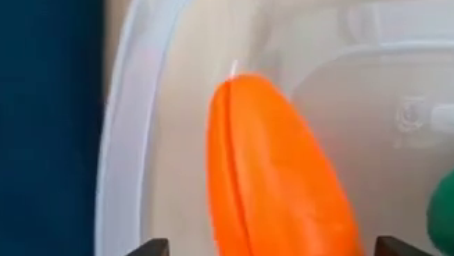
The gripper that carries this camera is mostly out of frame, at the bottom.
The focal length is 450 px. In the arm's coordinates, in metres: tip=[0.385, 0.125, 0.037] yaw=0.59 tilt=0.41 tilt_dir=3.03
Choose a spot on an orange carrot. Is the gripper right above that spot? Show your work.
Orange carrot: pixel (282, 217)
Going straight down, the gripper lands at: (270, 254)
Offset right in the image: about 0.004 m
Offset up in the image: about 0.010 m
Image right, in the arm's axes = (cos(yaw), sin(yaw)) = (cos(0.59), sin(0.59)) = (0.831, 0.556)
Image up, in the arm's axes = (-sin(yaw), cos(yaw)) = (-0.556, 0.831)
Move = offset right * image right + offset up * image up = 0.004 * (0.831, 0.556) + 0.010 * (-0.556, 0.831) = (-0.002, 0.011) m
Target = tip + move = (0.385, 0.125) + (-0.002, 0.011) = (0.383, 0.136) m
Length of the move = sqrt((-0.002)^2 + 0.011^2) = 0.011 m
Lined up (within 0.02 m)? 0.011 < 0.02, so yes
